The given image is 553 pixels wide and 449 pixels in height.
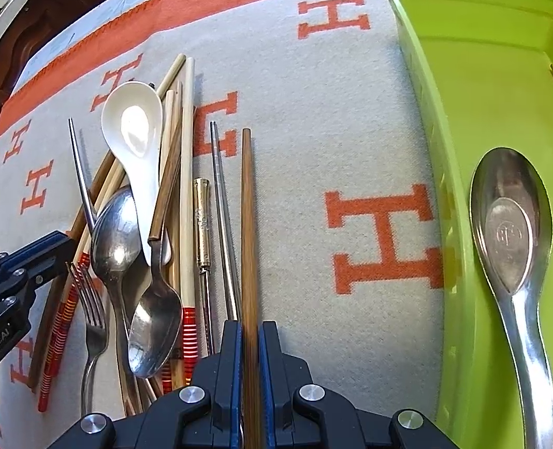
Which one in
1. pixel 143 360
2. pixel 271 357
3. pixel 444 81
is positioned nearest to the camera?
pixel 271 357

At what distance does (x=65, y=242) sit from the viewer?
0.165m

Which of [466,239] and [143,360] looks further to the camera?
[143,360]

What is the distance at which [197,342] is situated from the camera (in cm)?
13.3

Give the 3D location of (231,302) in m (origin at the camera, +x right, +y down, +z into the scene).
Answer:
(-0.020, 0.034, 0.135)

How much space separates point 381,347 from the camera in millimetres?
114

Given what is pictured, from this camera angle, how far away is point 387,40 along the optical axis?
0.512ft

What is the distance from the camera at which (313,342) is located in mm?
123

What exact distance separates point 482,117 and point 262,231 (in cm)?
12.4

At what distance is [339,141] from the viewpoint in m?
0.146

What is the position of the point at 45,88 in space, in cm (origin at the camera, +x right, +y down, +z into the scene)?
(-27.0, -17.4, 28.3)

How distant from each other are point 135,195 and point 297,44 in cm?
13.1

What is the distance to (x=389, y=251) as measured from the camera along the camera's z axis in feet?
0.410

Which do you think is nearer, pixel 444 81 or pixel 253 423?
pixel 253 423

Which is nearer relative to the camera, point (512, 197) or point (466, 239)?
point (466, 239)

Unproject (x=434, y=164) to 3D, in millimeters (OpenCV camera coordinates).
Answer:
(67, -26, 122)

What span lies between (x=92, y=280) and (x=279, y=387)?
0.143 m

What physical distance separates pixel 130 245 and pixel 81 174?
0.083 m

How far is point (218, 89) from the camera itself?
0.179 meters

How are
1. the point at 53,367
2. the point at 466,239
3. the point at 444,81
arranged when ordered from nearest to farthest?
1. the point at 466,239
2. the point at 444,81
3. the point at 53,367

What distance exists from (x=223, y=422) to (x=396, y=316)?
8.0 cm

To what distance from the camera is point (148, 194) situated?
15.8cm

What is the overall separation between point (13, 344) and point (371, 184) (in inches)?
7.34
